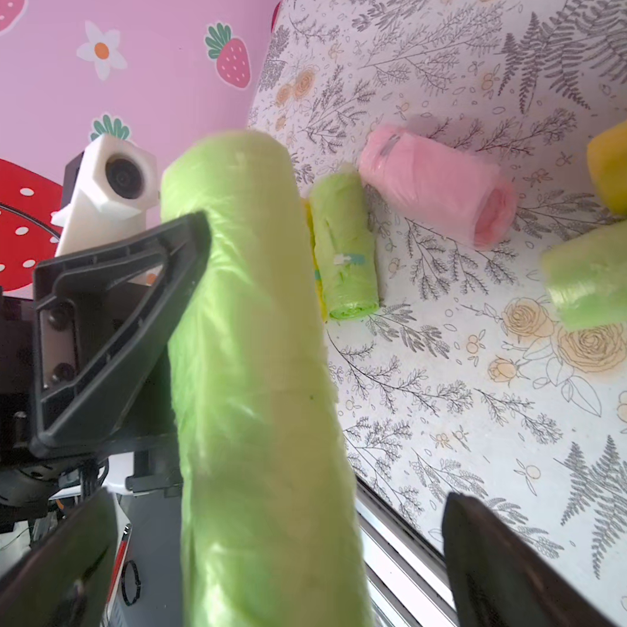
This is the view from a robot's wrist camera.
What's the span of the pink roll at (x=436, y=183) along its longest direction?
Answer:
My estimate is 14 centimeters.
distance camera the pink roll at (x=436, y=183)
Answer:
I'd say 29 centimeters.
